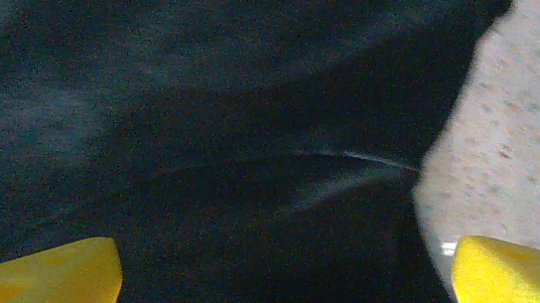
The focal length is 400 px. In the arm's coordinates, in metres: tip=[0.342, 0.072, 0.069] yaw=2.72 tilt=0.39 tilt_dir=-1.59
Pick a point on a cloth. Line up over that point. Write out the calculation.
Cloth: at (238, 97)
Spot straight below the gripper: (307, 189)
Gap right in the picture ≈ -0.025 m
Gap up in the picture ≈ 0.035 m
Picture right, in the arm's axes = (cos(yaw), sin(yaw)) = (cos(2.72), sin(2.72)) = (-0.912, 0.409)
Picture up, in the arm's axes = (-sin(yaw), cos(yaw)) = (-0.409, -0.912)
Move = gap right × picture right + gap up × picture up = -0.025 × (-0.912, 0.409) + 0.035 × (-0.409, -0.912) = (0.008, -0.042) m
Goal = tip + move = (0.342, 0.072) + (0.008, -0.042) = (0.350, 0.030) m
Length of the move = √(0.008² + (-0.042)²) = 0.043 m
Lined up before moving (within 0.02 m)? 0.043 ≥ 0.02, so no
